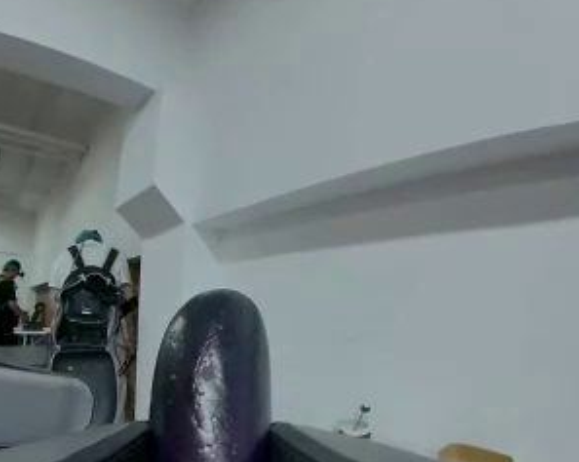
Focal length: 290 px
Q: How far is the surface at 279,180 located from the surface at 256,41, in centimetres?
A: about 72.9 centimetres
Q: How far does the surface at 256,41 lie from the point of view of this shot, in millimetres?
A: about 1245 millimetres
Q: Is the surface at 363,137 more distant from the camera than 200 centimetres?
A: no
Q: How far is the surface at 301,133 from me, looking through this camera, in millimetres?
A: about 996 millimetres
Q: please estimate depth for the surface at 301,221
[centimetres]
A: about 111.8 centimetres
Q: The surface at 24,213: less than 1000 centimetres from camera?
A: yes
